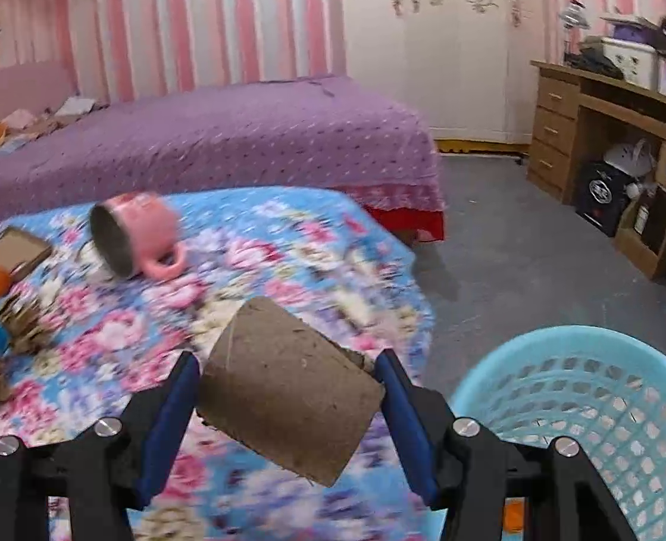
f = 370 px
Question: Length of the straight line joining point <57, 90> and point <510, 52> (meters)? Return JSON.
Answer: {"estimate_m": 3.40}

Question: What distance is point <391, 75> from the camera at (meters)? Return JSON.
Answer: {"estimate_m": 2.07}

Question: What's the depth to point <337, 141> (meters)? Return JSON.
Answer: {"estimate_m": 0.93}

Question: How far back from the lens is point <86, 7> (meters)? Return JSON.
Answer: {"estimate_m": 1.87}

Question: What distance is point <57, 90> from the camera at (meters)? Return JSON.
Answer: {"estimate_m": 1.98}

